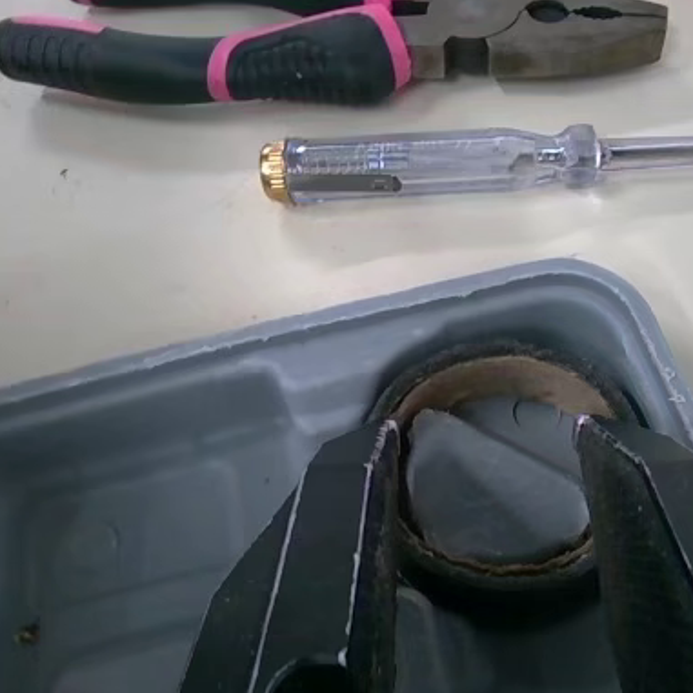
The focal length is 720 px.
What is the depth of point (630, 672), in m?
0.076
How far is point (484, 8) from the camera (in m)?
0.155
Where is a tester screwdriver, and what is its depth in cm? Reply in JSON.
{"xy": [437, 153], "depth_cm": 14.4}
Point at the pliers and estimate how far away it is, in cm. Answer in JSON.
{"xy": [326, 59], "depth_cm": 14.6}
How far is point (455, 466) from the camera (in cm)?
10.5
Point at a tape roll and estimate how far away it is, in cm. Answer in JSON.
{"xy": [501, 377], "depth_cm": 11.0}
